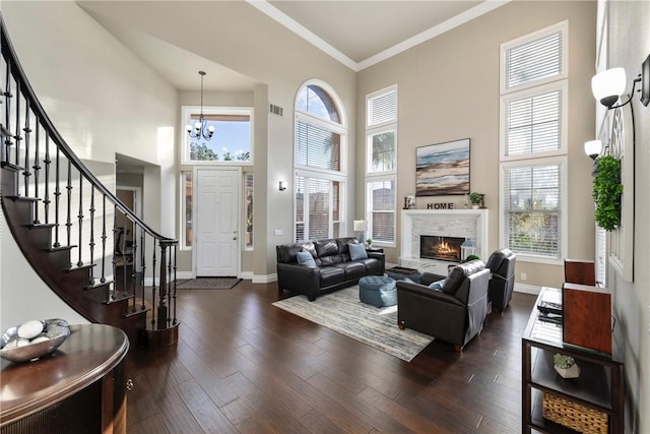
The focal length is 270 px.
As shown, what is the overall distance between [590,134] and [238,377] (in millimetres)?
6299

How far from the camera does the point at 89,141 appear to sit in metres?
4.06

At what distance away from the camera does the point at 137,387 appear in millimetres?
2305

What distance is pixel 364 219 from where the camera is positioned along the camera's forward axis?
7648 millimetres

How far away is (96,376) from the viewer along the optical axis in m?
1.19

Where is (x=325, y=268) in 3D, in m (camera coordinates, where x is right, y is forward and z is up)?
(0.01, 4.99, -0.95)

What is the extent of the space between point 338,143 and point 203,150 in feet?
11.5

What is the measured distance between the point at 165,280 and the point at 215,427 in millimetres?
1832

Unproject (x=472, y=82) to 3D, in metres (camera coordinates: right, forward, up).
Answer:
(3.16, 5.81, 2.87)

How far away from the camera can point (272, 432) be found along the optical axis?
6.11 feet

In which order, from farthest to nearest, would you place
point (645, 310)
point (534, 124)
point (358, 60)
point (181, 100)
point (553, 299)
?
point (358, 60) > point (181, 100) > point (534, 124) > point (553, 299) > point (645, 310)

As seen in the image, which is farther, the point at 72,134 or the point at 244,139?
the point at 244,139

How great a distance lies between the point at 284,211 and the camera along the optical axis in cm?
605

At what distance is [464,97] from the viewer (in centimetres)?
590

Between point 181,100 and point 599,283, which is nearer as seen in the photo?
point 599,283

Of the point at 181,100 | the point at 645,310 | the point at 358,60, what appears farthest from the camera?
the point at 358,60

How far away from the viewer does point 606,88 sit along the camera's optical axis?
170 centimetres

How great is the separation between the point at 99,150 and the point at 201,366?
12.3 ft

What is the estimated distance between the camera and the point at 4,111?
3047 mm

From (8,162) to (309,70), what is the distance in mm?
5889

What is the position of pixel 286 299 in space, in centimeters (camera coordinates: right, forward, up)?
(-66, 470, -142)

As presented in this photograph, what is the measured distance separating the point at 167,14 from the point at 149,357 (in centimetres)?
506

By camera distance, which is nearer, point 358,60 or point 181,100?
point 181,100
